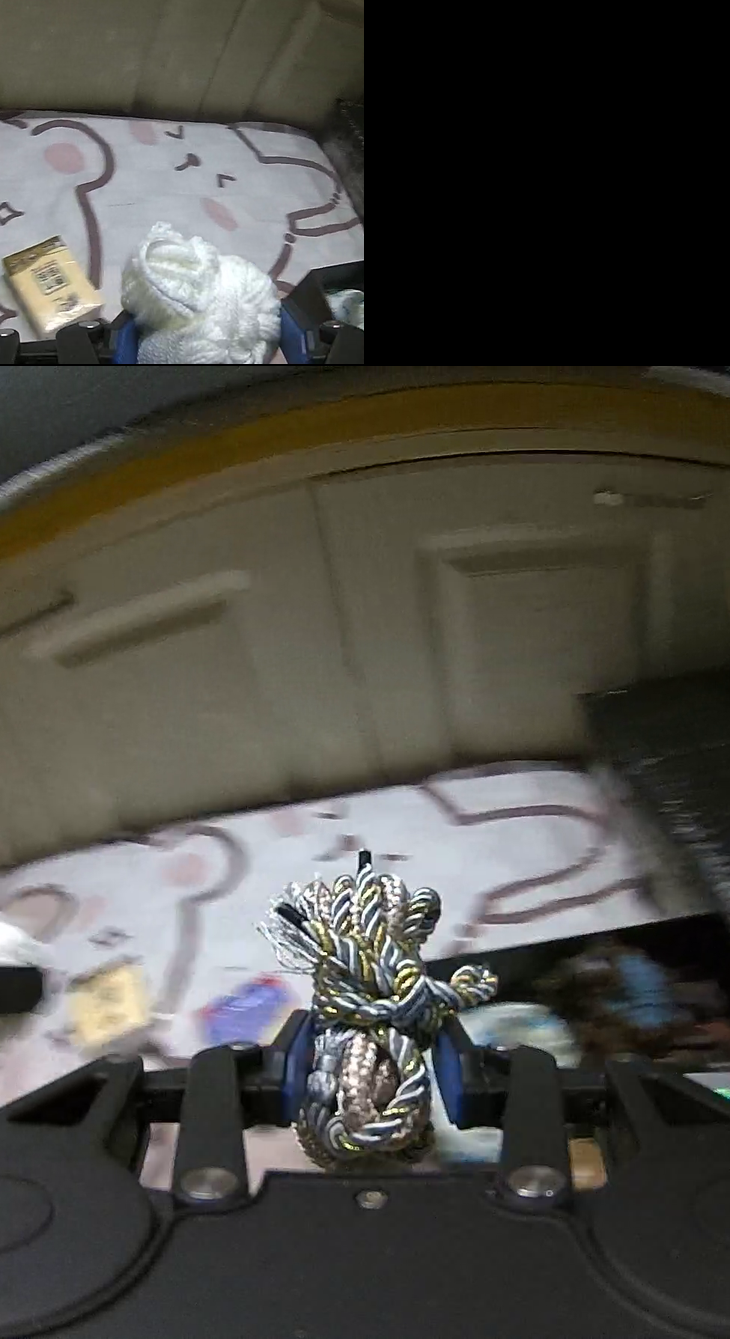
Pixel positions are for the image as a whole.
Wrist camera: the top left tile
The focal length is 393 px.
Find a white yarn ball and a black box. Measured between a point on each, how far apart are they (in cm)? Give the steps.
White yarn ball: pixel (197, 322), depth ≈ 12.1 cm
Black box: pixel (310, 282), depth ≈ 31.3 cm
Difference in the image plane ≈ 8.8 cm
Depth difference = 31.3 − 12.1 = 19.2 cm
Total distance = √(difference in the image plane² + depth difference²) = √(8.8² + 19.2²) = 21.1 cm
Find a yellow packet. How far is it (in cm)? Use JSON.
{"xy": [50, 290], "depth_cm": 27.1}
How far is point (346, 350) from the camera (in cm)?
9.0
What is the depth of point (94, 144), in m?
0.413
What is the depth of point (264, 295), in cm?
13.4
